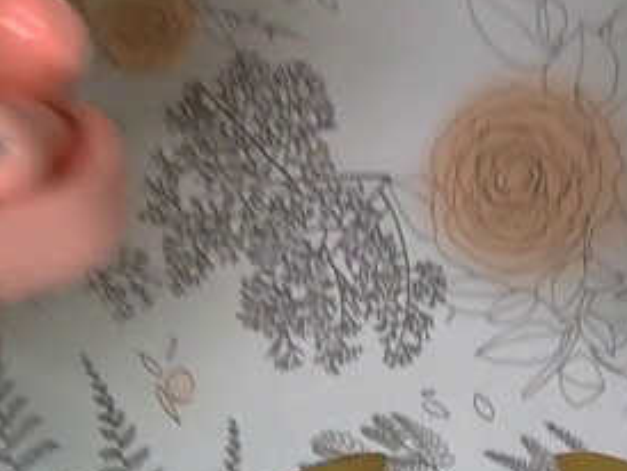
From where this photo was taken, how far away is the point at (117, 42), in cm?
23.3 centimeters
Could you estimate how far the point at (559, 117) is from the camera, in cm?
17.7 centimeters
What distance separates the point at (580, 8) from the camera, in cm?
17.7 centimeters
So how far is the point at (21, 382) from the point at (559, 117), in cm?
14.6 centimeters
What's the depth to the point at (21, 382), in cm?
23.5 centimeters
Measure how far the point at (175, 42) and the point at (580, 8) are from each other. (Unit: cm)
10.0 centimeters
